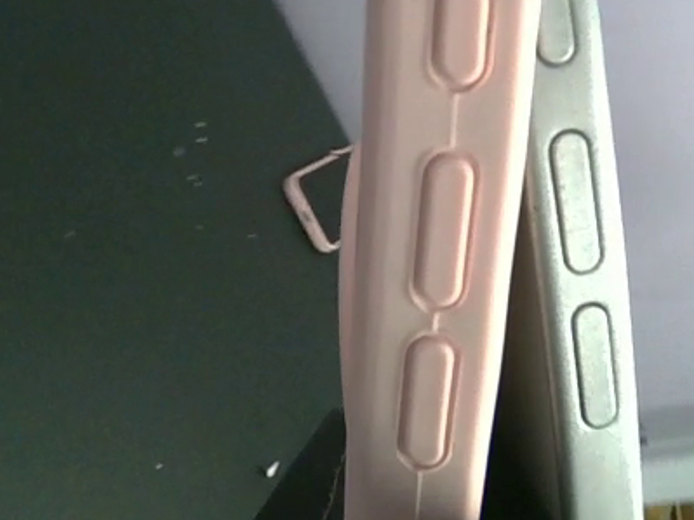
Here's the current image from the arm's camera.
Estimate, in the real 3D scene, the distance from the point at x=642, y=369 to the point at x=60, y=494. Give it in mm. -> ~646 millimeters
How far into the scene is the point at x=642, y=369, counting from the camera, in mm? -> ~782 millimeters
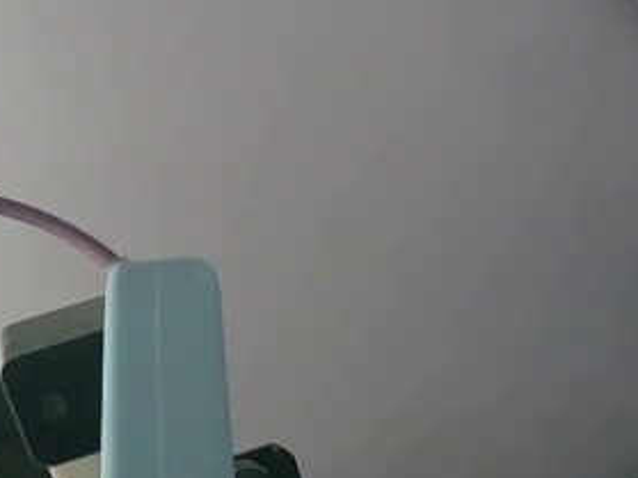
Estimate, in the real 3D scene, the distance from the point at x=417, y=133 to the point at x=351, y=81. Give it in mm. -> ~73 millimeters
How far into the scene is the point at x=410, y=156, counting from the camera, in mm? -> ~807 millimeters
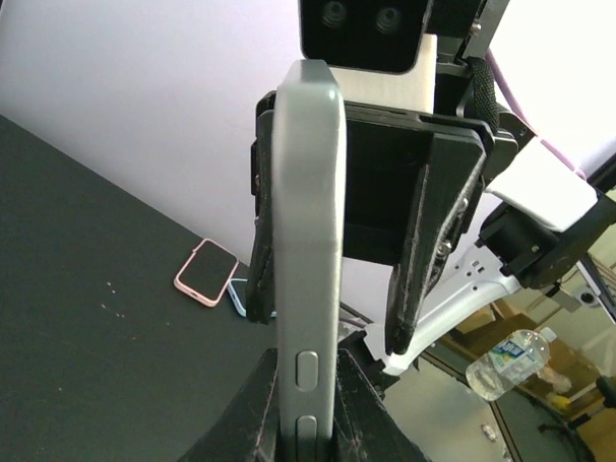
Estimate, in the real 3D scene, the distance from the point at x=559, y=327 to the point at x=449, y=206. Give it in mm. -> ~3334 millimeters
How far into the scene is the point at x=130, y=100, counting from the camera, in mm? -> ~706 millimeters
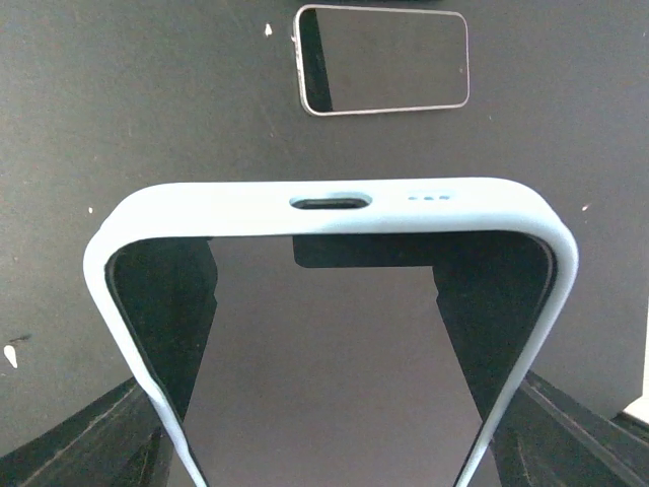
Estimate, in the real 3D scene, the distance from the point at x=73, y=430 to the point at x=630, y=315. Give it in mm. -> ~629 millimeters
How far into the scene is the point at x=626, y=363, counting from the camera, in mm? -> ~525 millimeters
